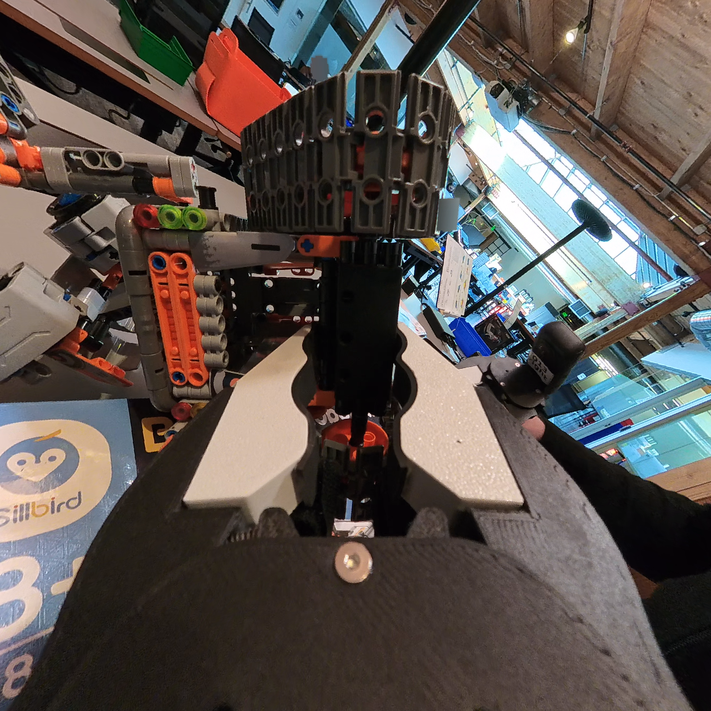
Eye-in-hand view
Operator: which one closer to camera, the spot at 222,10 or the spot at 93,350?
Robot: spot at 93,350
Operator: What distance separates the spot at 665,446 from the spot at 203,211, in cm?
Robot: 561.8
Operator: Report the depth value at the spot at 661,276. Report lengths in cm.
Robot: 491.4
Operator: At what distance from the camera does the spot at 276,148 appear, in cm?
Robot: 9.9
Operator: Quick check: how far is the spot at 157,399 from the spot at 661,276, in cm?
Robot: 714.2
